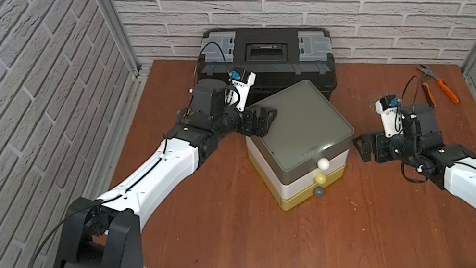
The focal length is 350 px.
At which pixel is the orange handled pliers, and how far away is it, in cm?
(425, 80), 119.7 cm
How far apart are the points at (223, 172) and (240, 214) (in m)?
0.133
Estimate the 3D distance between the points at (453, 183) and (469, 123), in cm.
58.5
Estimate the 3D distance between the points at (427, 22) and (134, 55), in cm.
99.1
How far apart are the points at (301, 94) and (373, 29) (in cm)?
42.8
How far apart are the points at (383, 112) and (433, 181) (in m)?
0.205
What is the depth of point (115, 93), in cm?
114.8
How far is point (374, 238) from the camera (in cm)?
86.6
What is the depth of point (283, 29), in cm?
111.9
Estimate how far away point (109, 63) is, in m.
1.102
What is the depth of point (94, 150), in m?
1.031
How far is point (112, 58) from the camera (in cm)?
112.8
